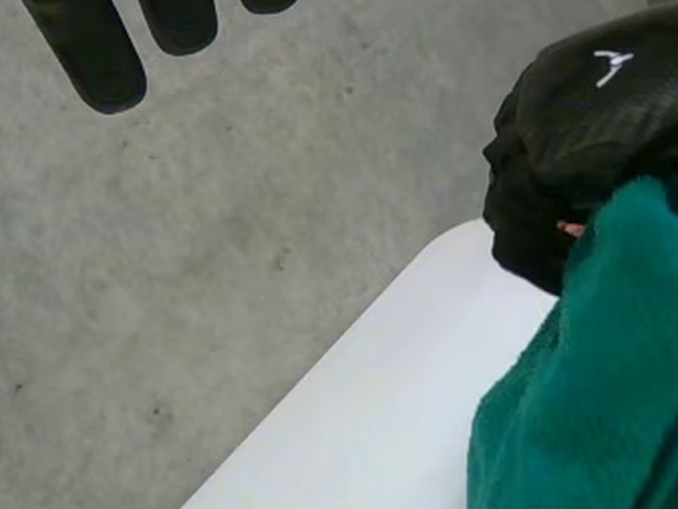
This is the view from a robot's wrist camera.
[INFO] the towel at column 670, row 455 z distance from camera (centimetres): 27.5
[INFO] measured depth of the spot at column 198, row 238 (centimetres): 77.4
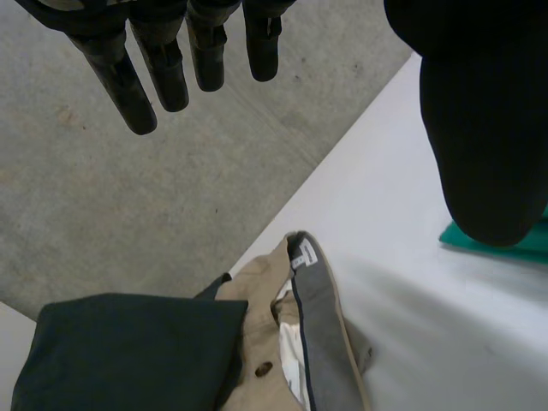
[INFO] the spot at column 339, row 251 z distance from camera (centimetres): 40.6
[INFO] measured depth of the tan garment at column 261, row 335 (centimetres): 35.5
